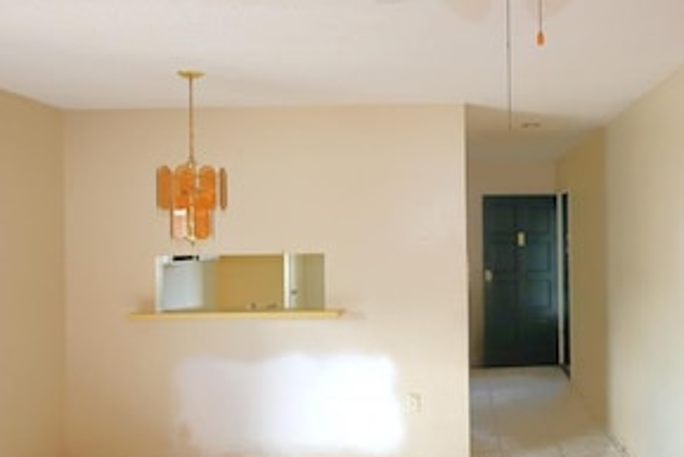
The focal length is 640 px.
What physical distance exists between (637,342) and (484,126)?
1.89 m

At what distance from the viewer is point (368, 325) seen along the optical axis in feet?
13.6

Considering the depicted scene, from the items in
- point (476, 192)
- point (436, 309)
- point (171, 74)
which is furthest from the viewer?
point (476, 192)

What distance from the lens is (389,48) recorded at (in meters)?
2.87

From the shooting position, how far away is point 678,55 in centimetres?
283

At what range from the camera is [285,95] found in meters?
3.91

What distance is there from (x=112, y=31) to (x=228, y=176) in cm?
160

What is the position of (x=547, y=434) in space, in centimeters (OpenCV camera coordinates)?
(157, 155, 465)

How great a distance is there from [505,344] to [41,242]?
4772 millimetres

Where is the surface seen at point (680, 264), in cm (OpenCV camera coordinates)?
(173, 18, 305)

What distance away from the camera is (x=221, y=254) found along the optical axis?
4323 millimetres

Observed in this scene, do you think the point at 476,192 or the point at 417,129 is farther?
the point at 476,192

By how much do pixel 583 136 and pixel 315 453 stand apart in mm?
3272

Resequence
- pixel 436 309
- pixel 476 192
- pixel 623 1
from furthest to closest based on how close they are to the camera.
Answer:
pixel 476 192 > pixel 436 309 > pixel 623 1

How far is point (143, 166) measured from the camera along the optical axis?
14.4 ft

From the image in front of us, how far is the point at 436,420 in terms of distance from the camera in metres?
4.06

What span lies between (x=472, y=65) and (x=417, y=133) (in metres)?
1.01

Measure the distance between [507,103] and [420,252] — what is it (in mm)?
1092

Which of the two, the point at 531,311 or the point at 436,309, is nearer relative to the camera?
the point at 436,309

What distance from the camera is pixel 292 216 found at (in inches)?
167

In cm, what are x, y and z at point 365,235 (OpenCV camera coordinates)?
(18, 5, 417)

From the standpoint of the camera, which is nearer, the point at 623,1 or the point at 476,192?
the point at 623,1

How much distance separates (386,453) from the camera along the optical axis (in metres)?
4.10
